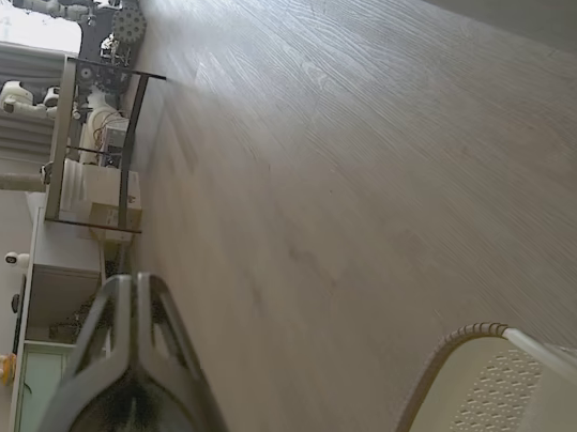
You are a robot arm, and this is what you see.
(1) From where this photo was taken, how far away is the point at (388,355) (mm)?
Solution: 807mm
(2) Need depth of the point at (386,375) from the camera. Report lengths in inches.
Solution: 31.6in
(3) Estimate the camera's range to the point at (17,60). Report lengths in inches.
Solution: 132.0in
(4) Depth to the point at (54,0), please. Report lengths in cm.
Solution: 297.8cm
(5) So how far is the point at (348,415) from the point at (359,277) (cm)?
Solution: 20.9cm
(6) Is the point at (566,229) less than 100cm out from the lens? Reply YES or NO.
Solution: YES
